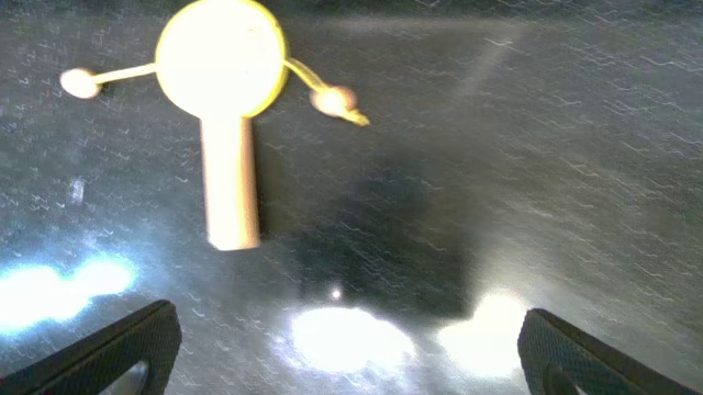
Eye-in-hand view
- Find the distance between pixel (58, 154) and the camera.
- Looks like 17.1 centimeters.
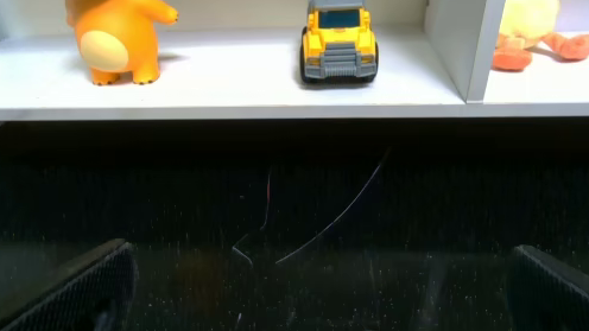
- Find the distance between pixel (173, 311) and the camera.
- Looks like 26.0 centimeters.
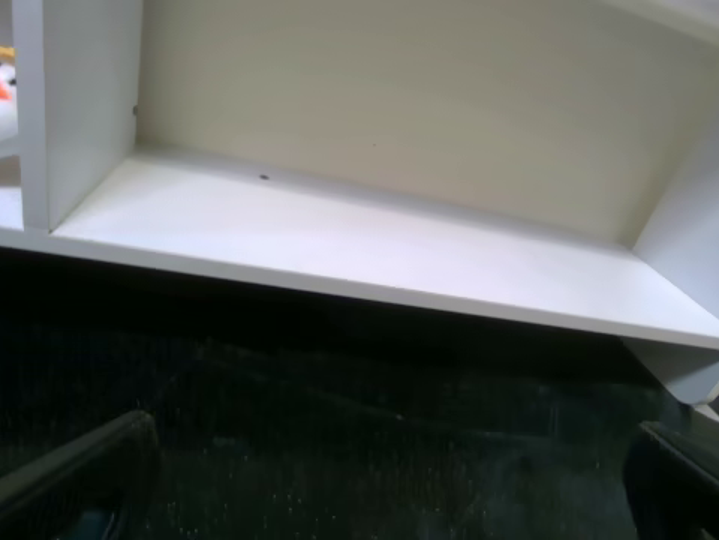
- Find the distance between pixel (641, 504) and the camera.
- Looks like 8.7 centimeters.
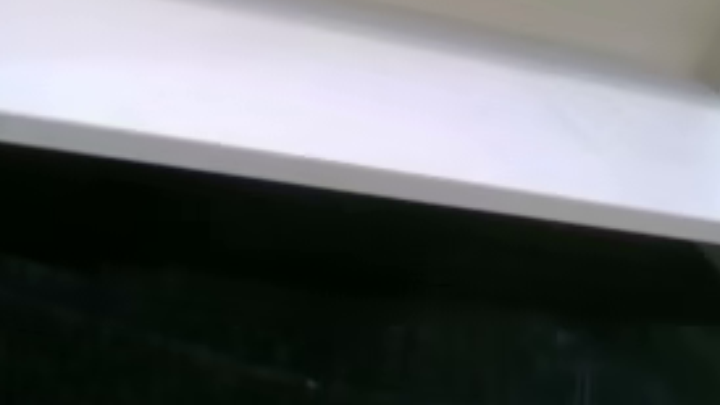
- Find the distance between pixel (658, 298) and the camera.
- Looks like 47.3 centimeters.
